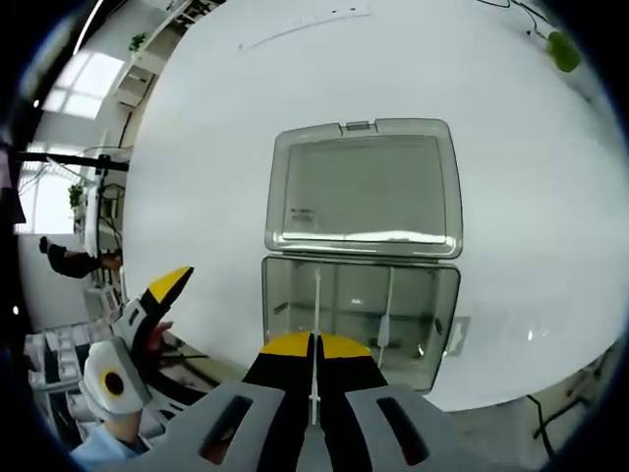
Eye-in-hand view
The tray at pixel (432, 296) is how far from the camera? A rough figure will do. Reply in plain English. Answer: The z-distance from the camera to the tray at pixel (432, 296) is 16 centimetres.
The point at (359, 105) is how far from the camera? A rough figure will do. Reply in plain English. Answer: The z-distance from the camera to the point at (359, 105) is 19 centimetres.
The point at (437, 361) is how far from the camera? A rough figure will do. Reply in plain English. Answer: The z-distance from the camera to the point at (437, 361) is 12 centimetres.
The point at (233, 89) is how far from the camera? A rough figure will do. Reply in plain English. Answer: The z-distance from the camera to the point at (233, 89) is 26 centimetres.
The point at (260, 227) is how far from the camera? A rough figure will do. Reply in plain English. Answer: The z-distance from the camera to the point at (260, 227) is 23 centimetres.
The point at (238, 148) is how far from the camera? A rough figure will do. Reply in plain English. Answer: The z-distance from the camera to the point at (238, 148) is 25 centimetres.
